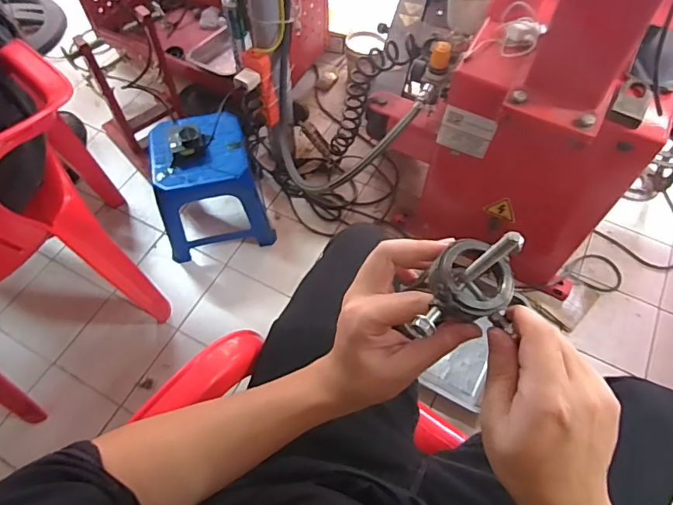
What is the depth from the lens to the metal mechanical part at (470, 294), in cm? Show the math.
Opposite edges: (410, 286), (514, 286)
Actual span across the line of sight ≈ 6.2 cm
Span in pixels = 514 - 410 = 104 px
Focal length ≈ 480 px
Depth = focal length × actual span / span in pixels = 480 × 6.2 / 104 = 28.6 cm
